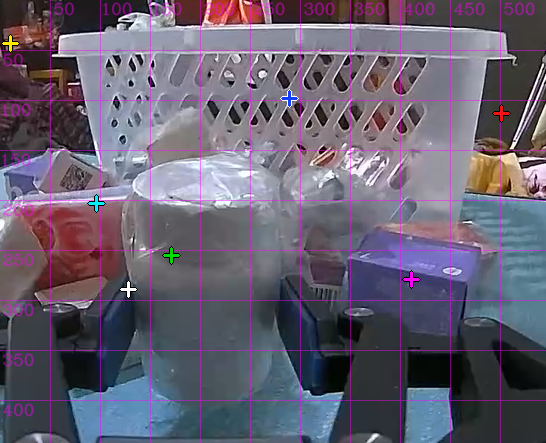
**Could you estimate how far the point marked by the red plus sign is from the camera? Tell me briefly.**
Depth: 98.9 inches.

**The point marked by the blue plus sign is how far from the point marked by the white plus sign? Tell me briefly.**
The distance is about 7.5 inches.

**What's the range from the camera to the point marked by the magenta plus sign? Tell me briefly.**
Estimated at 8.4 inches.

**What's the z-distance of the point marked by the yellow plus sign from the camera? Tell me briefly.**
112.6 inches, roughly.

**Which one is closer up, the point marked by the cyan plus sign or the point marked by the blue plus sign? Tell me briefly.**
The closer one is the point marked by the cyan plus sign.

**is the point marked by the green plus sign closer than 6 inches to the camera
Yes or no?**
Yes.

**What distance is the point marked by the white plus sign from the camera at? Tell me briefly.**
About 5.2 inches from the camera.

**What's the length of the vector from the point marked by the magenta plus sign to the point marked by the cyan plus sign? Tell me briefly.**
5.6 inches or so.

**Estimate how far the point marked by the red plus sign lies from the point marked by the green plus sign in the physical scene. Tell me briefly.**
Around 106.2 inches.

